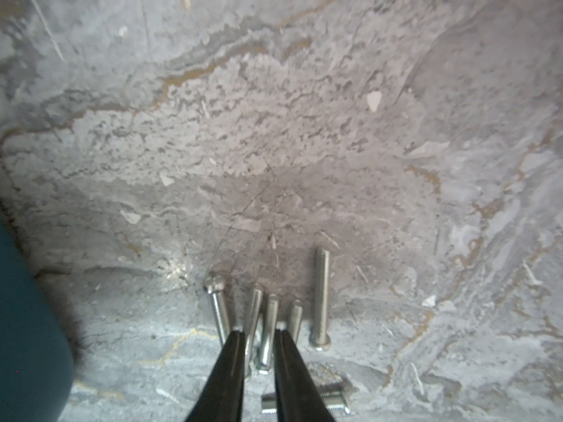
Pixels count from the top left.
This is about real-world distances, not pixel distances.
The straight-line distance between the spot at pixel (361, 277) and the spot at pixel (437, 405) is 9.1 centimetres.
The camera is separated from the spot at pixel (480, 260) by 11.1 centimetres.
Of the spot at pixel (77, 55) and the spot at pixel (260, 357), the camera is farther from the spot at pixel (260, 357).
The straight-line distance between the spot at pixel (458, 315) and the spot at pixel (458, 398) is 5.2 centimetres.
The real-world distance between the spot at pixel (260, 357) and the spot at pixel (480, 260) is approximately 10.5 centimetres.
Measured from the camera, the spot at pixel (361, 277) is 10.6 centimetres away.
